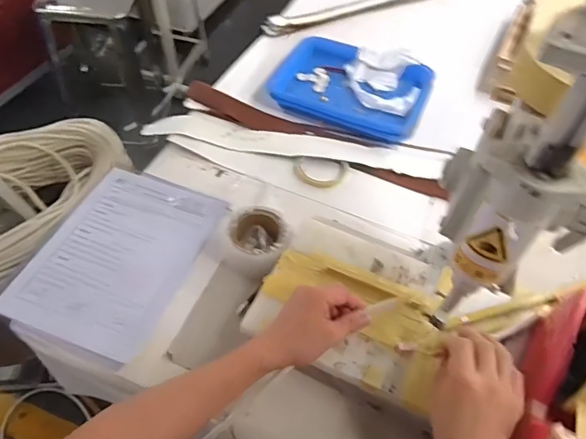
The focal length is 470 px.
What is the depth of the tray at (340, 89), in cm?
91.9
